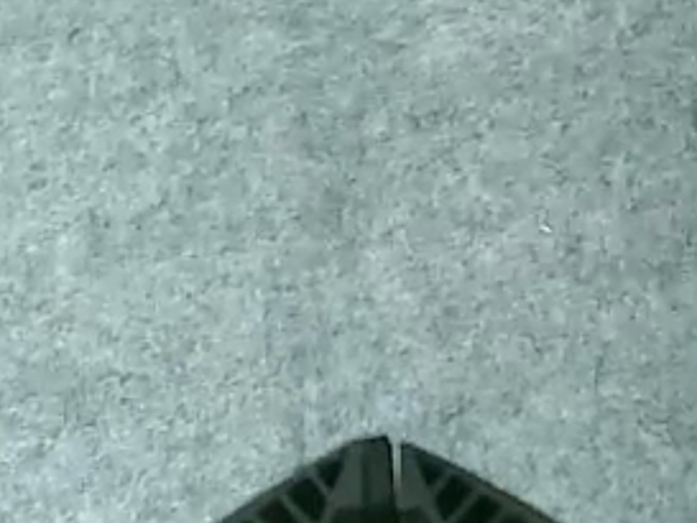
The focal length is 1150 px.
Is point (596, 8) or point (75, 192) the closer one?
point (596, 8)

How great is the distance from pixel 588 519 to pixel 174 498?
0.115 meters

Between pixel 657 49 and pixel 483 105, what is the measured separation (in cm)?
4.8

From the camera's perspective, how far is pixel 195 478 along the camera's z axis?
0.323m

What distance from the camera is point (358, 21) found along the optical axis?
0.321 m

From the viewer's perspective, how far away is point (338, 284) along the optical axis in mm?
315

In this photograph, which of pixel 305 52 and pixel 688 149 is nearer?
pixel 688 149

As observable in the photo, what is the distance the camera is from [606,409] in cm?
28.8

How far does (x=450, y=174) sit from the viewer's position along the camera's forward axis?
307mm

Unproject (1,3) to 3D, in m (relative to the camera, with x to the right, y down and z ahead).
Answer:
(-0.104, -0.077, 0.360)

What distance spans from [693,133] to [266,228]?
0.388 feet

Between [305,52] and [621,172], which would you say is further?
[305,52]

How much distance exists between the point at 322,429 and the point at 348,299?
0.036m

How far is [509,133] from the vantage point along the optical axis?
0.304 meters

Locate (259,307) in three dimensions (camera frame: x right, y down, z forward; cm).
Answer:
(-2.5, 1.3, 32.2)

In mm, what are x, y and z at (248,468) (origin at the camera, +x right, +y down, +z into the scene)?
(-27, 56, 318)

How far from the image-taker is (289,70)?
0.326 m

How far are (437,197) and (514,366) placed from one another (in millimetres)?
50

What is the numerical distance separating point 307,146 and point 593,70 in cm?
8.1

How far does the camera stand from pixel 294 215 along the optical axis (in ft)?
1.052

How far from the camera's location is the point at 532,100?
0.996ft
